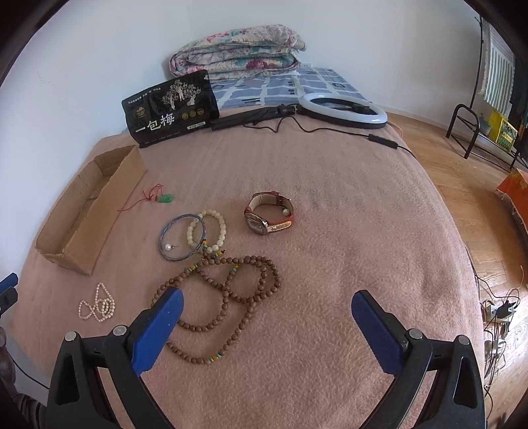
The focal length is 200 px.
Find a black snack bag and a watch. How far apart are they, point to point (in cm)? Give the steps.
Black snack bag: pixel (178, 106), depth ~ 39.3 cm
Watch: pixel (257, 224), depth ~ 23.4 cm
Difference across the image ~ 35.4 cm
Depth difference = 39.3 - 23.4 = 15.9 cm
Total distance = sqrt(difference across the image**2 + depth difference**2) = sqrt(35.4**2 + 15.9**2) = 38.8 cm
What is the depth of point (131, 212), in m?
0.288
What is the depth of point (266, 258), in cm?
21.6
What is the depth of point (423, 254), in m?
0.202
